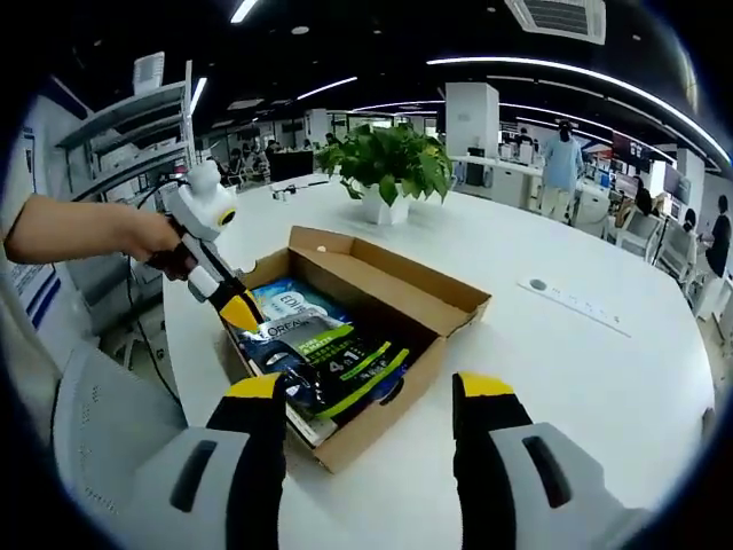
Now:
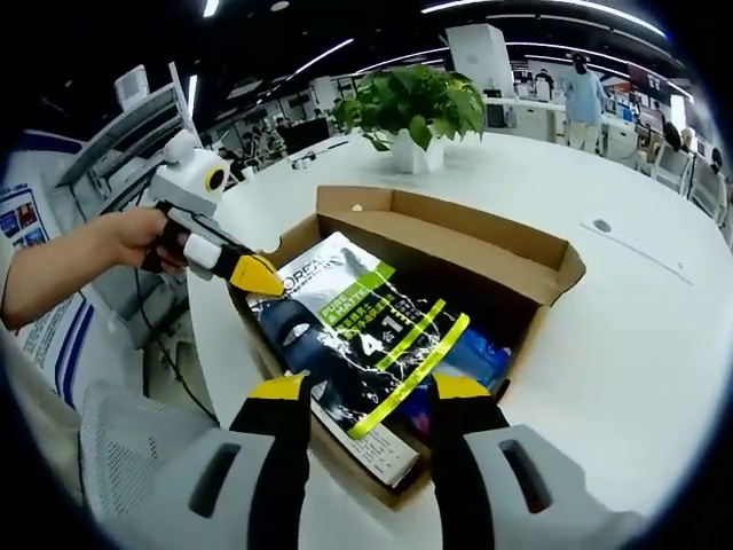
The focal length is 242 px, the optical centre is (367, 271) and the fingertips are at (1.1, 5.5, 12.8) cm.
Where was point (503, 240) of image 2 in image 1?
[436, 290]
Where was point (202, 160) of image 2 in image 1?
[221, 200]
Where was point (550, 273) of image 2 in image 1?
[462, 316]
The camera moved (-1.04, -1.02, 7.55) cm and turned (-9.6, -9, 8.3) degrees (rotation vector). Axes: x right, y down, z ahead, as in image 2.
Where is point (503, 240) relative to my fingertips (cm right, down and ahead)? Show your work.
Same point in image 1: (436, 290)
Lens distortion: too large to triangulate
Depth ≈ 28.0 cm
Right of the camera ≈ 17.8 cm
Down from the camera ≈ -4.1 cm
Offset = (right, down, depth) − fingertips = (17.8, -4.1, 28.0) − (1.1, 5.5, 12.8) = (16.7, -9.6, 15.2) cm
Would the fingertips close on that exact spot? no
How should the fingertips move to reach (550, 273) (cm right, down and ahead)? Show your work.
Same point in image 1: (462, 316)
Lens distortion: too large to triangulate
Depth ≈ 21.2 cm
Right of the camera ≈ 20.2 cm
Down from the camera ≈ 0.3 cm
Offset = (right, down, depth) − fingertips = (20.2, 0.3, 21.2) − (1.1, 5.5, 12.8) = (19.1, -5.2, 8.4) cm
Would the fingertips close on that exact spot? no
